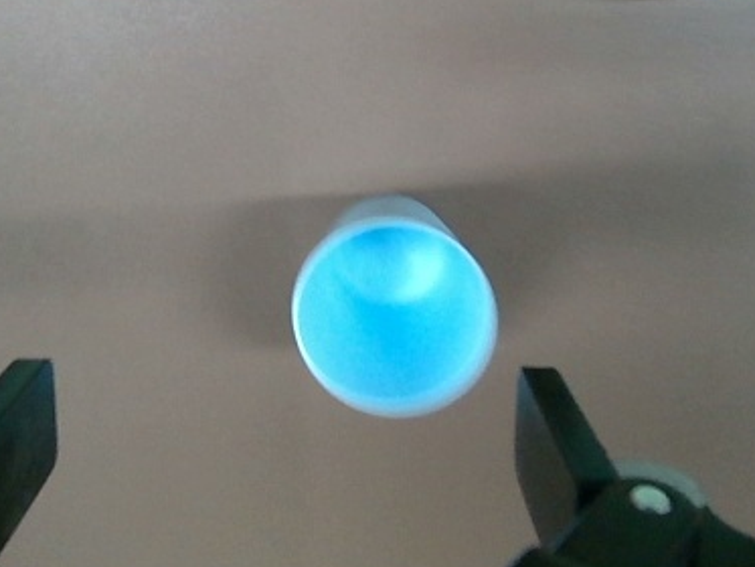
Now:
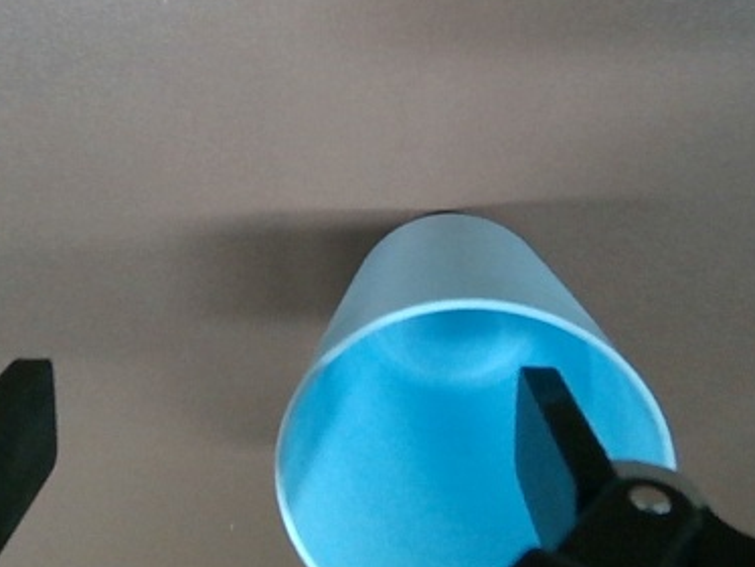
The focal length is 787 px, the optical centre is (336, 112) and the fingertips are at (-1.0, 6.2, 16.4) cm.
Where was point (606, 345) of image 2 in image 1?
[471, 260]
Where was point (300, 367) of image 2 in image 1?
[295, 292]
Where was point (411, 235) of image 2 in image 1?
[361, 203]
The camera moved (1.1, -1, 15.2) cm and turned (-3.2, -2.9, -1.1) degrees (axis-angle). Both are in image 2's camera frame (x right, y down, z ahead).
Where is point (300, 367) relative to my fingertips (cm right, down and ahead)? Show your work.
In image 1: (295, 292)
Lens distortion: small
With the camera's turn undone = (295, 292) rotated by (3.2, 2.9, 1.1) degrees = (332, 246)
Shift in y = 246 - 367 = -121 px
Pixels from centre = 246 - 112 = 134 px
Depth = (focal length * move down - pixels from centre * move ahead) / shift = (787 * (-1) - 134 * 15.2) / (-121) = (-787 - 2036.8) / (-121) = -2823.8 / (-121) = 23.3 cm
Right of the camera = (x - centre x) * depth / focal length = (300 - 336) * 23.3 / 787 = -1.1 cm
Down from the camera = (y - centre y) * depth / focal length = (367 - 112) * 23.3 / 787 = 7.5 cm
Offset = (right, down, depth) - fingertips = (-1.1, 7.5, 23.3) - (-1.0, 6.2, 16.4) = (-0.1, 1.3, 6.9) cm
Would closing now pinch that exact spot? no
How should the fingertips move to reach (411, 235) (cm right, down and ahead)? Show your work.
In image 1: (361, 203)
Lens distortion: small
With the camera's turn undone = (361, 203) rotated by (3.2, 2.9, 1.1) degrees = (399, 160)
Shift in y = 160 - 235 = -75 px
Pixels from centre = 160 - 112 = 48 px
Depth = (focal length * move down - pixels from centre * move ahead) / shift = (787 * (-1) - 48 * 15.2) / (-75) = (-787 - 729.6) / (-75) = -1516.6 / (-75) = 20.2 cm
Right of the camera = (x - centre x) * depth / focal length = (411 - 336) * 20.2 / 787 = 1.9 cm
Down from the camera = (y - centre y) * depth / focal length = (235 - 112) * 20.2 / 787 = 3.2 cm
Offset = (right, down, depth) - fingertips = (1.9, 3.2, 20.2) - (-1.0, 6.2, 16.4) = (2.9, -3.0, 3.8) cm
Would closing now pinch that exact spot? no
